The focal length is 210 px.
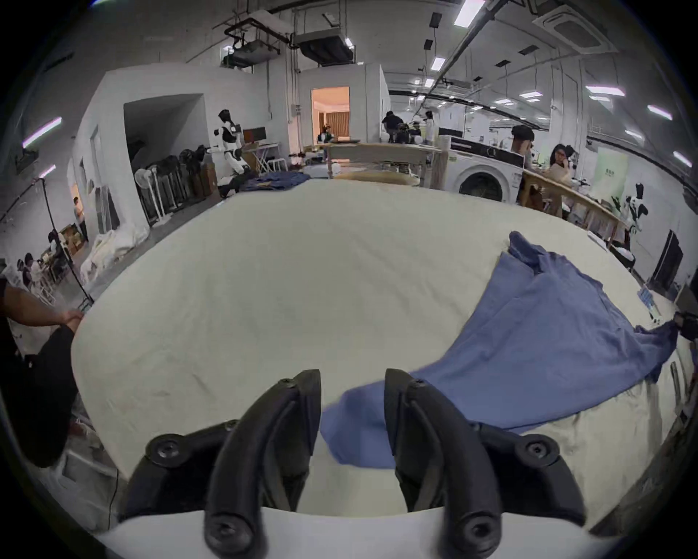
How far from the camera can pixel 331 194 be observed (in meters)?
0.704

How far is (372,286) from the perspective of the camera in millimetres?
305

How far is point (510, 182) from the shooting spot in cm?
105.5

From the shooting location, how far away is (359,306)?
10.82 inches

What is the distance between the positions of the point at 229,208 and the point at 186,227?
16.9cm

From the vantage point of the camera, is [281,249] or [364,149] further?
[364,149]

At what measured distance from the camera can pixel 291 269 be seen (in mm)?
340

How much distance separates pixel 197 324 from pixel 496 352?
0.399m

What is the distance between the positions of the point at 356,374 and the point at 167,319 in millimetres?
302

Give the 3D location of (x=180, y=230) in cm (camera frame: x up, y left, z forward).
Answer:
(16.3, 55.1, 51.5)

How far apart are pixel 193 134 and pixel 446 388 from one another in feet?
18.429

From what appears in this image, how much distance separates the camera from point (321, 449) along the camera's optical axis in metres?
0.143

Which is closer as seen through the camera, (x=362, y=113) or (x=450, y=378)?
(x=450, y=378)

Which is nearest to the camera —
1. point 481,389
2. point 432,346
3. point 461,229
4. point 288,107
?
point 481,389

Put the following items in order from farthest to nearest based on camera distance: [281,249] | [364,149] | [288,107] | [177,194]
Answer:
1. [288,107]
2. [177,194]
3. [364,149]
4. [281,249]

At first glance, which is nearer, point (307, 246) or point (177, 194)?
point (307, 246)

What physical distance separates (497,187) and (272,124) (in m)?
5.803

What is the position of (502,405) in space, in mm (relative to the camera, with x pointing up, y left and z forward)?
(-130, -158, 150)

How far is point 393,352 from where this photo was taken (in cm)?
21.9

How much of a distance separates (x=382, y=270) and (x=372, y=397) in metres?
0.207

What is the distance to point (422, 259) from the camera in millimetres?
362

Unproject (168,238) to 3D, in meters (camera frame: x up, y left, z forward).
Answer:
(0.130, 0.567, 0.478)

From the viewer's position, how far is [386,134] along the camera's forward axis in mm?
2221
